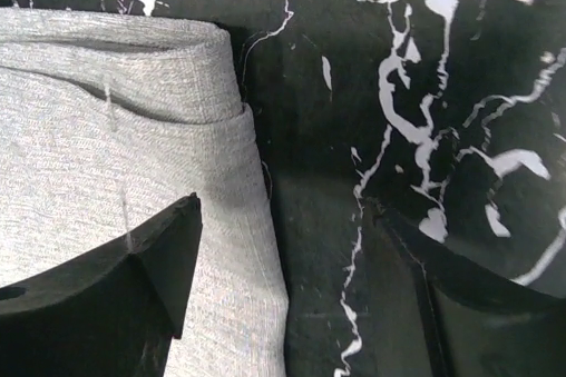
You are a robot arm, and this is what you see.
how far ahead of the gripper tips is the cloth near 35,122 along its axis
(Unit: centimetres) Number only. 5.6
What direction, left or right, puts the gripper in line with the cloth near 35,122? left
